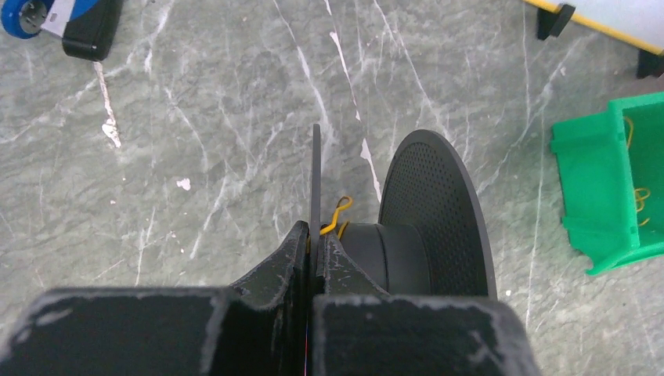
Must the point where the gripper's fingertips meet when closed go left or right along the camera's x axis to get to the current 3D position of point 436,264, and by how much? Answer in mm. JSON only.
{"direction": "right", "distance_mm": 58}

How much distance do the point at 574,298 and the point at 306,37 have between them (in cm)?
42.5

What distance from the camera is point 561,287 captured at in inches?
15.49

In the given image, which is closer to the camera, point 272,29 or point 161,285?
point 161,285

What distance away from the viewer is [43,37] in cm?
29.3

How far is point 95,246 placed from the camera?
0.300 metres

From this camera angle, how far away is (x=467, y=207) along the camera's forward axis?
139 millimetres

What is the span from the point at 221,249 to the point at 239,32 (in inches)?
8.23

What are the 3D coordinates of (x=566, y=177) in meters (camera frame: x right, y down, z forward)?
(0.269, -0.015, 0.383)

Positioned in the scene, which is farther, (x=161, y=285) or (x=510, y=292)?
(x=510, y=292)

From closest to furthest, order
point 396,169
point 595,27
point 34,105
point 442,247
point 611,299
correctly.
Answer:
1. point 442,247
2. point 396,169
3. point 34,105
4. point 595,27
5. point 611,299

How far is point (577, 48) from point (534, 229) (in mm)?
223

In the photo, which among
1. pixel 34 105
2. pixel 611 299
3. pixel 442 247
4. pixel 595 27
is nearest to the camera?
pixel 442 247

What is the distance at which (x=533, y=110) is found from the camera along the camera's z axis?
1.271 feet

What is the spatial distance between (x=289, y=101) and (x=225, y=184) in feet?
0.334

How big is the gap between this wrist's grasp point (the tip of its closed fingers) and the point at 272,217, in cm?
18.8

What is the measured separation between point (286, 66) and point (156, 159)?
0.498 ft

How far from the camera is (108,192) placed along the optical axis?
11.89 inches

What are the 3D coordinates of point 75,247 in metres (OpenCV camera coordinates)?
(-0.227, 0.051, 0.297)

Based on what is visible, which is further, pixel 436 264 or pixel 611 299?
pixel 611 299

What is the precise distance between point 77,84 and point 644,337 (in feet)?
2.246

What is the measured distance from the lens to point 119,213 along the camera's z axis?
0.304 metres

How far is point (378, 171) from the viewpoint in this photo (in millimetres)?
351

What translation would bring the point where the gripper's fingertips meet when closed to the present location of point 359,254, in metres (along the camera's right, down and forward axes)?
(0.021, 0.016, 0.028)

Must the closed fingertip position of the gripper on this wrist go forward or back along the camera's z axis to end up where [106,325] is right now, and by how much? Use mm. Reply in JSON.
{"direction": "back", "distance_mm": 117}

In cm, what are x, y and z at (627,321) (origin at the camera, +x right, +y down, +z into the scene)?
(36.4, 16.1, 41.1)

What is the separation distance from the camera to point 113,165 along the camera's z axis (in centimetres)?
30.3
